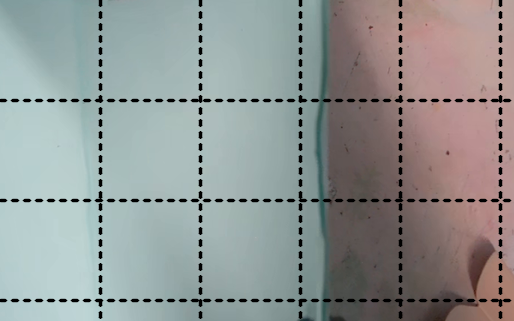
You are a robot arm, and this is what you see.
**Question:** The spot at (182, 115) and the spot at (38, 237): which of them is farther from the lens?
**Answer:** spot at (38, 237)

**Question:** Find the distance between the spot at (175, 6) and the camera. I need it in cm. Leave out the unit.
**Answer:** 12.7

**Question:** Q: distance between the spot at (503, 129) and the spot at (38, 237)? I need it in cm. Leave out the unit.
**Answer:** 31.4

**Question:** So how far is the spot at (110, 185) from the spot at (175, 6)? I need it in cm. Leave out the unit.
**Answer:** 7.8

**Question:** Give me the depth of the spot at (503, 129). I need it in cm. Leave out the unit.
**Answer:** 28.2

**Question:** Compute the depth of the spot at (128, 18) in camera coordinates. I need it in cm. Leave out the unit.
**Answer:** 14.5

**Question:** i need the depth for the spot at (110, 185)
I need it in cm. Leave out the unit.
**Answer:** 16.9

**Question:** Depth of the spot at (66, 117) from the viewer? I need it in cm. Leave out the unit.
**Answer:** 16.9

